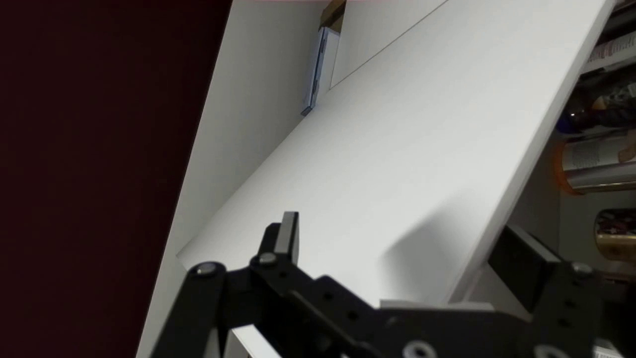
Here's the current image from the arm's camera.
is the camera less than 40 inches away from the canister @ (599,164)
Yes.
If you stretched a string from the jar @ (616,233) straight to the point at (89,56), how long would it be (inches)?
60.7
Compared with the jar @ (616,233), is the point at (142,116) closer to the camera?
No.
What distance is the dark bottle @ (613,107) from the camera at (inches)?
15.9
